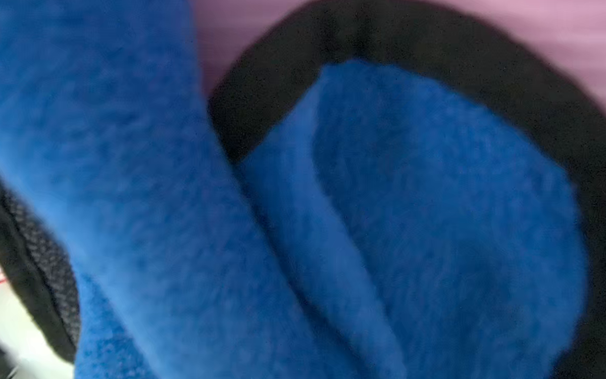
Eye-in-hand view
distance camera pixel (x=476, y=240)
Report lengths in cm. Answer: 8.0
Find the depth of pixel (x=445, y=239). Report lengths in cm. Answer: 8.3
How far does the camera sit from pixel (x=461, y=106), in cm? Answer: 6.7
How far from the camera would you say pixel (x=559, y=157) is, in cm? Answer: 6.7
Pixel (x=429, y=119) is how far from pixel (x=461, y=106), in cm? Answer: 0.6
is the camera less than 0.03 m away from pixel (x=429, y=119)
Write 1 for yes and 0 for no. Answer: 0
